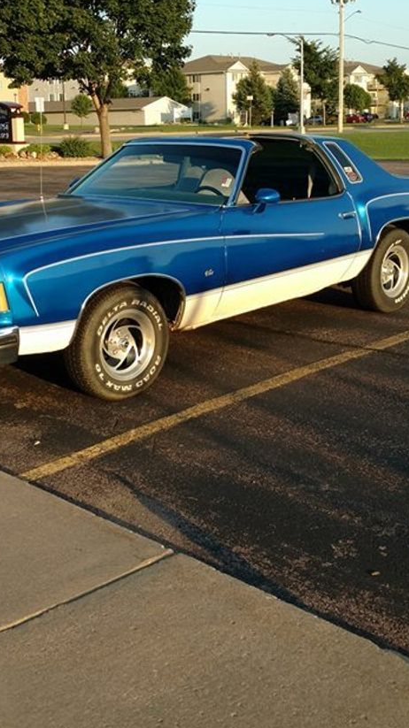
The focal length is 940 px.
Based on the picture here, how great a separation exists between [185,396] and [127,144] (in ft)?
8.12

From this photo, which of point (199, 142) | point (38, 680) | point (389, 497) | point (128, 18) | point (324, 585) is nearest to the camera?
point (38, 680)

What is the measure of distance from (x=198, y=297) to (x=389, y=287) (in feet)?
8.40

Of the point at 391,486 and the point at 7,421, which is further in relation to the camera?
the point at 7,421

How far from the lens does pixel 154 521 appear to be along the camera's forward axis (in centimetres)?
398

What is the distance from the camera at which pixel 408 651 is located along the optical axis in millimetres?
3044

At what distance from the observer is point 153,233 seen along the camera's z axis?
5578 millimetres

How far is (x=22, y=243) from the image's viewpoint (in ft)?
16.7

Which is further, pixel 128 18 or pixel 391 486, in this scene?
pixel 128 18

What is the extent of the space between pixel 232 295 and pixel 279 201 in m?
0.89

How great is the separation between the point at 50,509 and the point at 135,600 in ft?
2.88

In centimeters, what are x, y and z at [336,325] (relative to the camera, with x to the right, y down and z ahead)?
(106, -30, 748)

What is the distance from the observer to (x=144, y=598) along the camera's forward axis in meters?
3.35

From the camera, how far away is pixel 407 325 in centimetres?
751

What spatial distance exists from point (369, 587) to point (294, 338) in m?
3.81

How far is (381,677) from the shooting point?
288 cm

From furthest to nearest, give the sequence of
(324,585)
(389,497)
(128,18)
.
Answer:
(128,18) → (389,497) → (324,585)

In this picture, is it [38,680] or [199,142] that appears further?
[199,142]

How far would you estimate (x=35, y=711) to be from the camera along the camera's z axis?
2.73 m

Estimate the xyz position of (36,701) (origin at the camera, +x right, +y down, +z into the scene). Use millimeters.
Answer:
(-492, 990, 2775)

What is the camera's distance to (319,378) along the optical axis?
603 cm

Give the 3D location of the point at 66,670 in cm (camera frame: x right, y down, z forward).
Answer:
(-43, 95, 293)

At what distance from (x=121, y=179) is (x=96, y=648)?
4.43m
